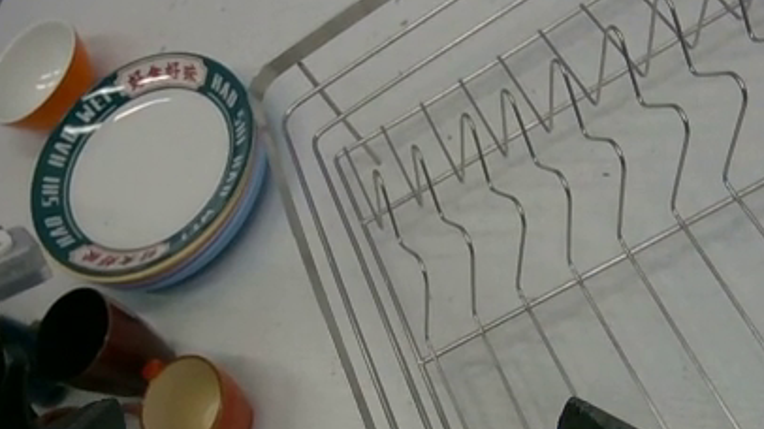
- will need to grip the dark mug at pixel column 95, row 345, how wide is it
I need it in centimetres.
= 5.7
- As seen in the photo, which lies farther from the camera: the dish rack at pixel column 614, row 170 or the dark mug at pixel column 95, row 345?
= dark mug
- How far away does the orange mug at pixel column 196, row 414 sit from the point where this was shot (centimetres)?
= 45.3
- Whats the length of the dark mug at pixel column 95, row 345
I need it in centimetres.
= 8.6
